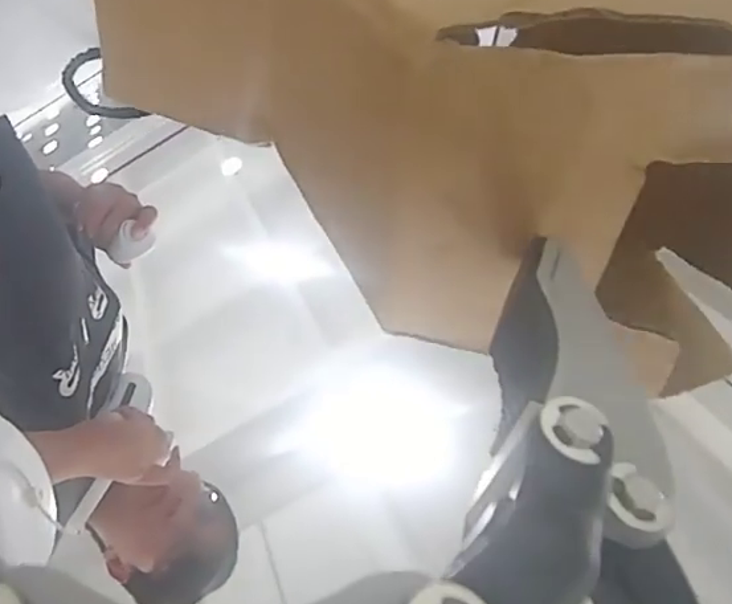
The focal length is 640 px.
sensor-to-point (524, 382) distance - 0.4 feet
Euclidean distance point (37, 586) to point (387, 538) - 19.3 feet
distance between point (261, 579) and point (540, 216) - 20.7 feet
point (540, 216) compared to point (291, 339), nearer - point (540, 216)
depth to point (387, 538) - 18.4 feet
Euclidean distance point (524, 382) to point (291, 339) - 20.6 feet
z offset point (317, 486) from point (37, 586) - 19.9 feet
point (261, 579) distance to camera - 19.3 feet
